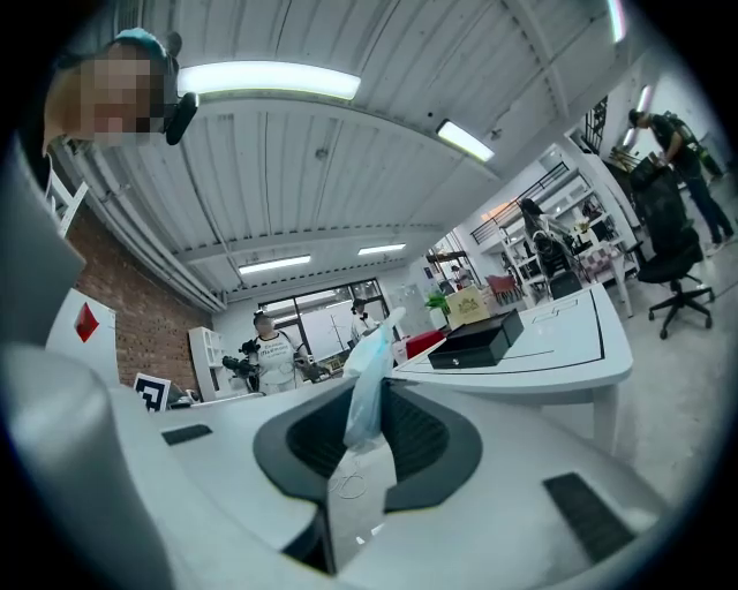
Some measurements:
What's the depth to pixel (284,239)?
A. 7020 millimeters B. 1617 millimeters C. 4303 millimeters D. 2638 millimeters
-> D
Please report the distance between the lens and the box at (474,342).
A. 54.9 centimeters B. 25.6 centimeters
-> A
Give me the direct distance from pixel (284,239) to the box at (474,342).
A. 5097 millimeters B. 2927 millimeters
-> B
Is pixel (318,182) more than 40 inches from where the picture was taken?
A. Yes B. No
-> A
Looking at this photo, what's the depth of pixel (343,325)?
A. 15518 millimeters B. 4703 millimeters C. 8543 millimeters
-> B
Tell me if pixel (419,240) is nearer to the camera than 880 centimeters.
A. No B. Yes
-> B
